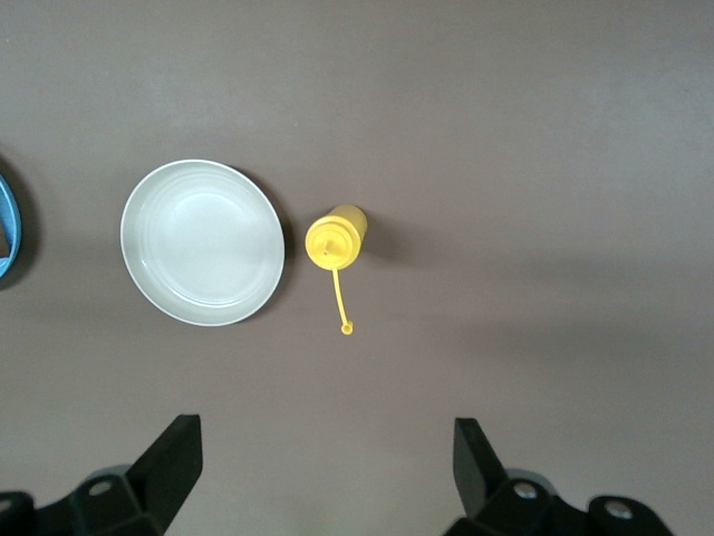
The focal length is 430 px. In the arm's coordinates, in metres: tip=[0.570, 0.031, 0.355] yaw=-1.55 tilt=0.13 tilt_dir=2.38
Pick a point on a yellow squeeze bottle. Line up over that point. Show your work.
Yellow squeeze bottle: pixel (333, 239)
Where the gripper would land: (375, 257)
Gap right in the picture ~ -0.028 m
Gap up in the picture ~ 0.042 m
Picture right, in the arm's axes = (cos(yaw), sin(yaw)) = (cos(-1.55), sin(-1.55)) = (0.021, -1.000)
Picture up, in the arm's axes = (-sin(yaw), cos(yaw)) = (1.000, 0.021)
Move = gap right * picture right + gap up * picture up = -0.028 * (0.021, -1.000) + 0.042 * (1.000, 0.021) = (0.041, 0.029) m
New position = tip + move = (0.570, 0.031) + (0.041, 0.029) = (0.611, 0.060) m
Distance to move = sqrt(0.041**2 + 0.029**2) = 0.050 m
Already lined up (within 0.02 m)? 0.050 >= 0.02, so no
